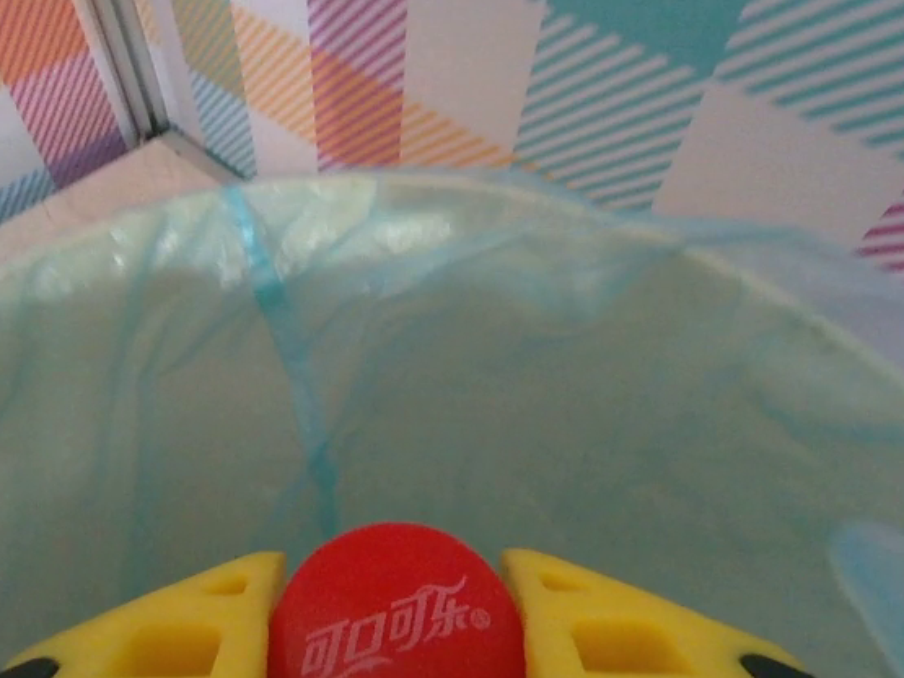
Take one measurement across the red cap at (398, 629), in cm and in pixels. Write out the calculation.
Actual size ≈ 2.8 cm
Opposite edges: (269, 629), (522, 629)
Size in pixels = 522 - 269 = 253 px
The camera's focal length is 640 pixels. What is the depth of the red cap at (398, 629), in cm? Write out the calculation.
Depth = focal length * actual size / size in pixels = 640 * 2.8 / 253 = 7.1 cm
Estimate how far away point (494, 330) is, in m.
0.184
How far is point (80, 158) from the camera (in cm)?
67.1
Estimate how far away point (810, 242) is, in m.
0.289
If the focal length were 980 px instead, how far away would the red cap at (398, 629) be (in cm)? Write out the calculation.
Depth = focal length * actual size / size in pixels = 980 * 2.8 / 253 = 10.8 cm
